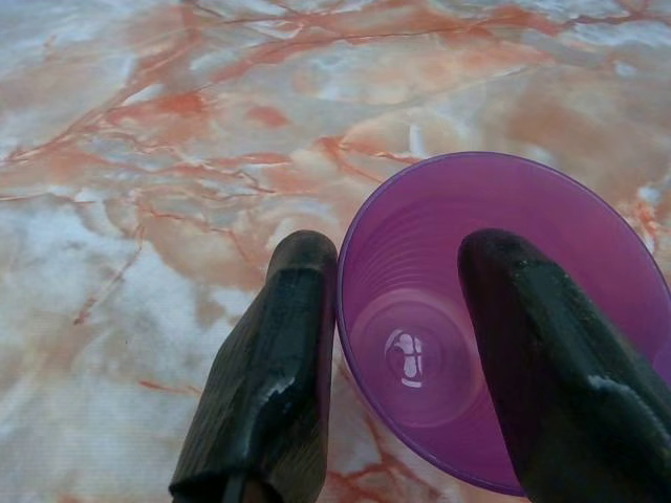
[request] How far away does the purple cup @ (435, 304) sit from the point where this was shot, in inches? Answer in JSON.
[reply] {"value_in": 6.3}
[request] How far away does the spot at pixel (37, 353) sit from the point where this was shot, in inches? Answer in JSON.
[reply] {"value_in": 6.6}
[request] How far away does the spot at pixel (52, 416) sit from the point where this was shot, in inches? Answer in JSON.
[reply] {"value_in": 6.0}
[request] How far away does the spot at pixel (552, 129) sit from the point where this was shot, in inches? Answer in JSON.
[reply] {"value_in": 10.9}
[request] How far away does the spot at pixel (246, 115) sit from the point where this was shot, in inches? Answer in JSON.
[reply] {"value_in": 10.5}
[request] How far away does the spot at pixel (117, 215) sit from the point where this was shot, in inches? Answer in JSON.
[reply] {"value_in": 8.3}
